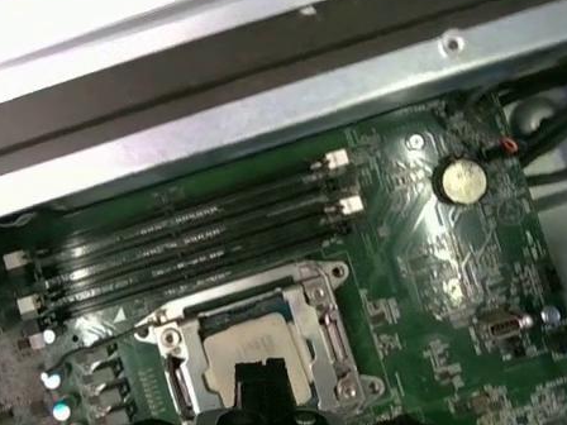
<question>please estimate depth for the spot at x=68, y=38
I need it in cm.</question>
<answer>24.7 centimeters.</answer>
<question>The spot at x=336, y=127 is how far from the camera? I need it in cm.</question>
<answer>23.1 centimeters.</answer>
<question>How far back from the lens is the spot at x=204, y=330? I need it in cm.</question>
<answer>22.7 centimeters.</answer>
